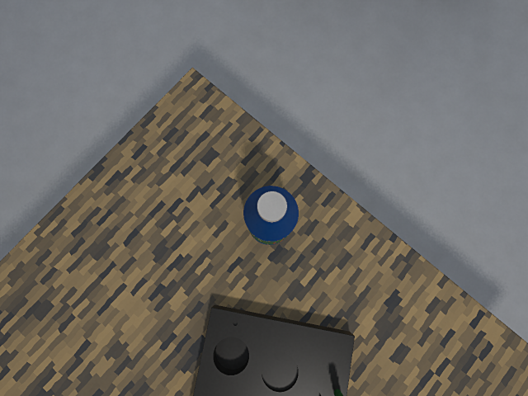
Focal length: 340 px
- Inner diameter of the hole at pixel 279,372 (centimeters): 5
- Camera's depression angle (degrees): 80
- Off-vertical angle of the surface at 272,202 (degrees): 90
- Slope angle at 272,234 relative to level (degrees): 60
